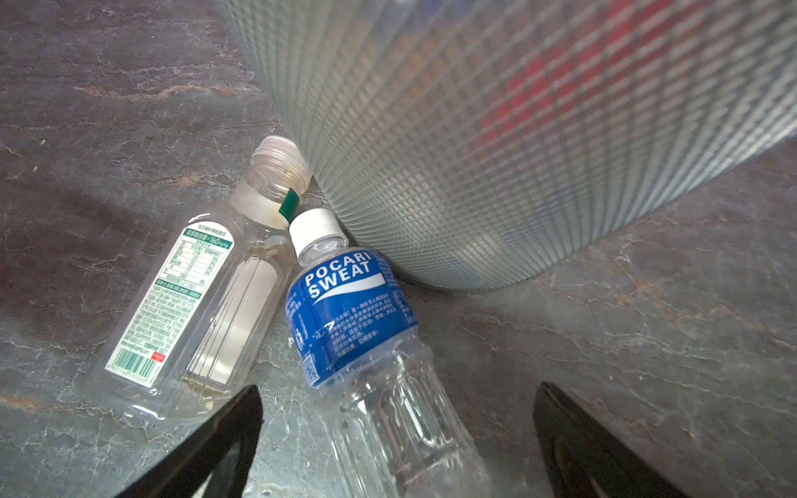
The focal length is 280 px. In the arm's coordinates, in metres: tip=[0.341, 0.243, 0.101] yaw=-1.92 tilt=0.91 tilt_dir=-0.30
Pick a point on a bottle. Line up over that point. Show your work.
Bottle: at (402, 443)
Spot straight below the gripper: (394, 398)
Offset right in the picture ≈ 0.003 m
Offset up in the picture ≈ -0.015 m
Picture right, in the arm's axes = (cos(yaw), sin(yaw)) = (cos(-1.92), sin(-1.92)) = (-0.342, -0.940)
Picture up, in the arm's axes = (-sin(yaw), cos(yaw)) = (0.940, -0.342)
Move = offset right × picture right + offset up × picture up = 0.003 × (-0.342, -0.940) + (-0.015) × (0.940, -0.342) = (-0.015, 0.002) m
New position = tip + move = (0.341, 0.243) + (-0.015, 0.002) = (0.326, 0.245) m
Length of the move = √((-0.015)² + 0.002²) = 0.015 m
Lined up already (within 0.02 m)? 0.015 < 0.02, so yes
